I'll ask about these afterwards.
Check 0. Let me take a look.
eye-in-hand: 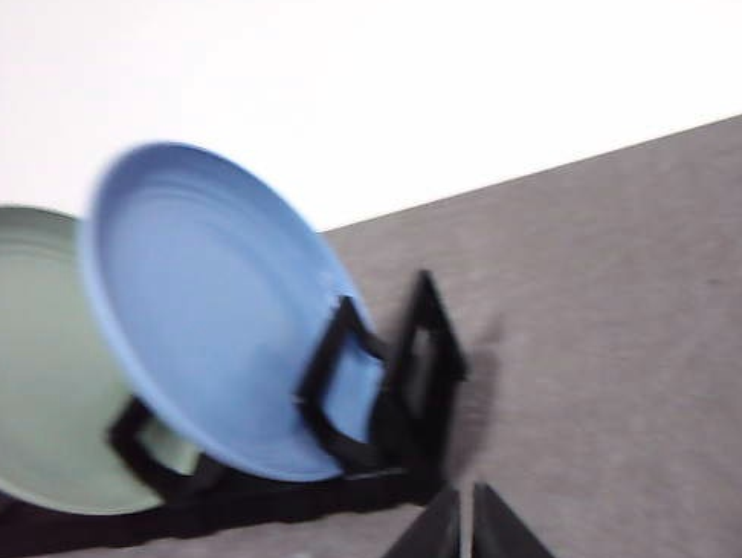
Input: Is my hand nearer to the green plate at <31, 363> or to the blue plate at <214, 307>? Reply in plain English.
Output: The answer is the blue plate.
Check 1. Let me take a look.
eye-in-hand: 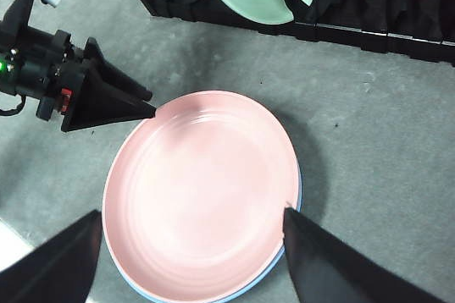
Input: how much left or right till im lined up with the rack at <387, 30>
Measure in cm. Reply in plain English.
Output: I'd say 17.9 centimeters to the right.
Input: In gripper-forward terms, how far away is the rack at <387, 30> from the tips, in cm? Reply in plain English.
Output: Looks like 25.4 centimeters.
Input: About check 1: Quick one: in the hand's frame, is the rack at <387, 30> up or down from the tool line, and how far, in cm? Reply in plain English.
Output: Jog 3.1 centimeters up.
